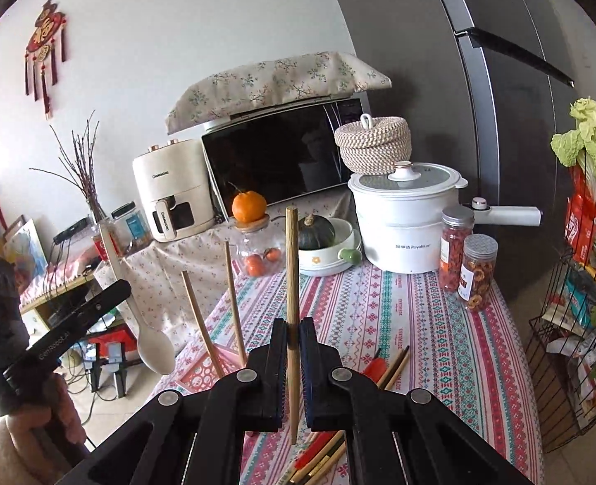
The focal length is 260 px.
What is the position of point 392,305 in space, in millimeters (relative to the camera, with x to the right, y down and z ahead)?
(169, 110, 421)

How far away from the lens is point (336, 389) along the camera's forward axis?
64mm

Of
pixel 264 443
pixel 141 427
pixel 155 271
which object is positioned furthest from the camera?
pixel 155 271

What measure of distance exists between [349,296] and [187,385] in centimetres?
33.9

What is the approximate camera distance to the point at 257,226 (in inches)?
22.84

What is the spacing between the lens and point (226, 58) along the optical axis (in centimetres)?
77.0

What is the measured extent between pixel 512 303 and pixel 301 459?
2.821ft

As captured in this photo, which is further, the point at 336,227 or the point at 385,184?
the point at 336,227

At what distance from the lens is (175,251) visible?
0.73m

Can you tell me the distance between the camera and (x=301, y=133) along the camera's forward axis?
0.64m

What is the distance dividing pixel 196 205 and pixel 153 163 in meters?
0.19

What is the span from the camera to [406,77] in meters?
0.62

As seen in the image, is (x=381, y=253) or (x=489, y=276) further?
(x=381, y=253)

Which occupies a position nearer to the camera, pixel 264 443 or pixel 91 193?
pixel 264 443

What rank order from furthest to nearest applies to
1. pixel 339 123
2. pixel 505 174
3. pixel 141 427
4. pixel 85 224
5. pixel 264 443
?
pixel 85 224, pixel 339 123, pixel 505 174, pixel 264 443, pixel 141 427

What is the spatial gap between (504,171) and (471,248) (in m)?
0.32

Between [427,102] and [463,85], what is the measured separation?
162 millimetres

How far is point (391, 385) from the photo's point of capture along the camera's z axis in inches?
11.16

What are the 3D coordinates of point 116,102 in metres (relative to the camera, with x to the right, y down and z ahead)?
(-0.724, -0.582, 0.718)

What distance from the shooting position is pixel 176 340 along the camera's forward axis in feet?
2.36

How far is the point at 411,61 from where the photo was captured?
1.830ft

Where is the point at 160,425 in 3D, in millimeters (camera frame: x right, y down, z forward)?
(-33, 43, 43)

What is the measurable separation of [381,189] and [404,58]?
52.8 centimetres
